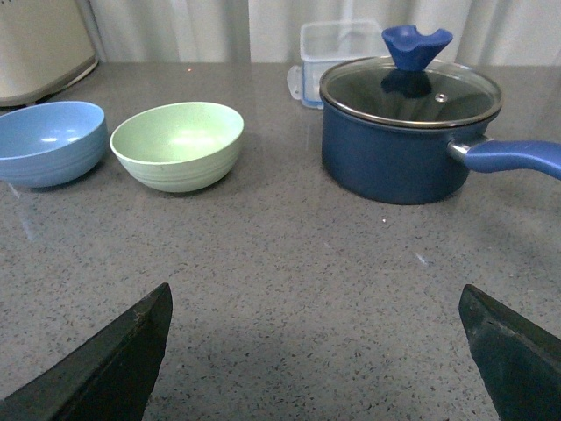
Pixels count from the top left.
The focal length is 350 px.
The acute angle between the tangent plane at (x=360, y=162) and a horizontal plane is 86 degrees.
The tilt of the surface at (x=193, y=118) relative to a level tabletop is 75 degrees.
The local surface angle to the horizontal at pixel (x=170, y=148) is 49 degrees.
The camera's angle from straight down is 51 degrees.
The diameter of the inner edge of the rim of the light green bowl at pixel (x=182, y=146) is 0.122 meters.
